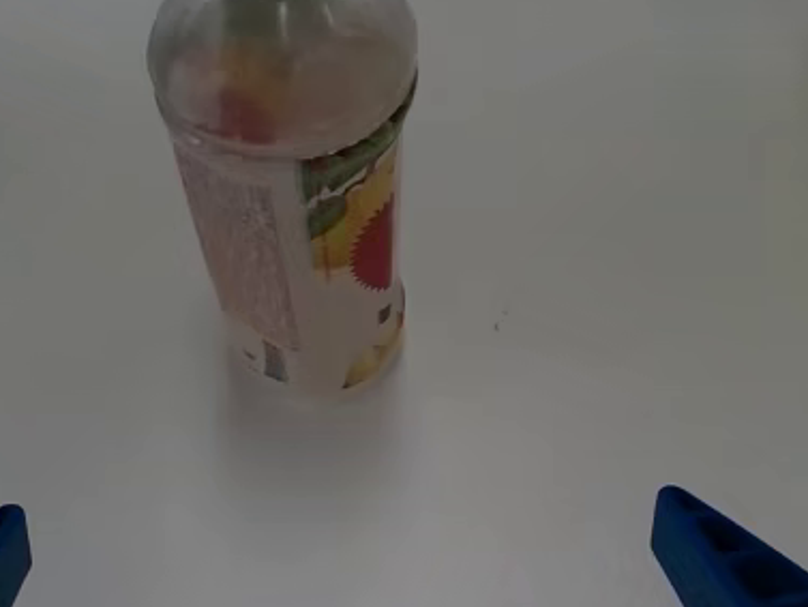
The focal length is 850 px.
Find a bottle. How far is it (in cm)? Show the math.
Pixel: (281, 78)
Opposite edges: (153, 78), (414, 78)
Size in pixels = 414 - 153 = 261 px
Physical size ≈ 6.1 cm
Depth = focal length · physical size / size in pixels = 850 · 6.1 / 261 = 19.9 cm
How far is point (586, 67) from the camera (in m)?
0.40
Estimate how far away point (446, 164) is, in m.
0.37
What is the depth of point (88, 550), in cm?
27.7
